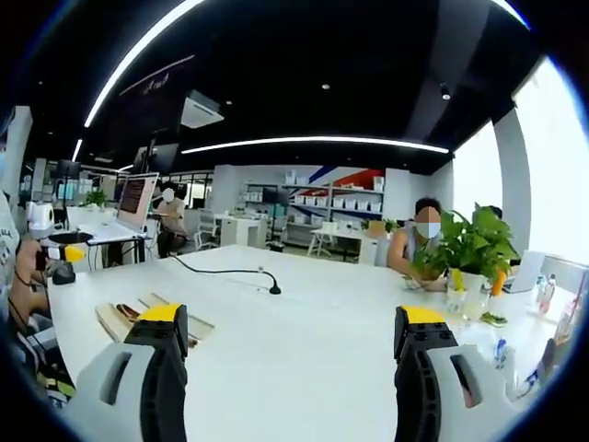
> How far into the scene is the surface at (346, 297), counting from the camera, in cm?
Roughly 58.5 cm from the viewpoint.
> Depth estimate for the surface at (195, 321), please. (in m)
The depth is 0.348 m.
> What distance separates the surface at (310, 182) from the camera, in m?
About 5.428 m from the camera.
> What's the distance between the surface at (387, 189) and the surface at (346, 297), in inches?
My estimate is 190.9 in.
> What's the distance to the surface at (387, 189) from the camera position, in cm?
It's 468.0 cm away.
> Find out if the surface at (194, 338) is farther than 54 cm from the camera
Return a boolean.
False
